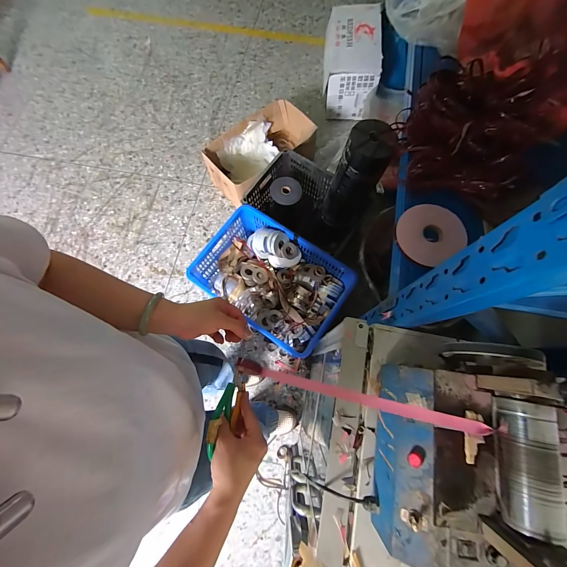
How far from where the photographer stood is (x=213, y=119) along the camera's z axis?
1.764 metres

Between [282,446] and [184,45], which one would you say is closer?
[282,446]

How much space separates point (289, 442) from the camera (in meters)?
1.226

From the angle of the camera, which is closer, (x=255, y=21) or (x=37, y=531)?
(x=37, y=531)

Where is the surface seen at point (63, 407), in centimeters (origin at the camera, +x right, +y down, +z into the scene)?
(-15.8, 8.9, 19.7)

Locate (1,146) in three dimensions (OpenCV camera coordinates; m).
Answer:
(-1.770, -0.864, 1.724)

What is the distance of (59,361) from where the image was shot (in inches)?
8.08

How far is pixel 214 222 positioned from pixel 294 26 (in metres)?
1.695

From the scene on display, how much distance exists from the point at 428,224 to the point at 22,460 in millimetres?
680

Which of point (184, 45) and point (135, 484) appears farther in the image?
point (184, 45)

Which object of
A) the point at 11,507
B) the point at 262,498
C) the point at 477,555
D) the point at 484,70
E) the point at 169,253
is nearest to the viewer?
the point at 11,507

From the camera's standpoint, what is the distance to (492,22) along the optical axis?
59.7cm

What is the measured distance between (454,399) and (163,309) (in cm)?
40.3

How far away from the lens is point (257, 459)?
0.367 metres

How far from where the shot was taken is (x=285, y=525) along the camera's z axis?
3.705 ft

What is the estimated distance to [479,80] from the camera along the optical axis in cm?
60.6

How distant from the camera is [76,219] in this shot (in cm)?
156.2

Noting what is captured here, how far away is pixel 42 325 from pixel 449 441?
1.386 ft

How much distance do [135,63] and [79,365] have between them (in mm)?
2453

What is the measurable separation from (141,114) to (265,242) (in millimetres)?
1387

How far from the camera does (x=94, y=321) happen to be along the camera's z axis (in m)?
0.253

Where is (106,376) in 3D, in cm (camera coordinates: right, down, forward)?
(-14.9, 7.9, 23.1)

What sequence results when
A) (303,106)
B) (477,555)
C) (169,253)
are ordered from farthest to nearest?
(303,106) > (169,253) > (477,555)
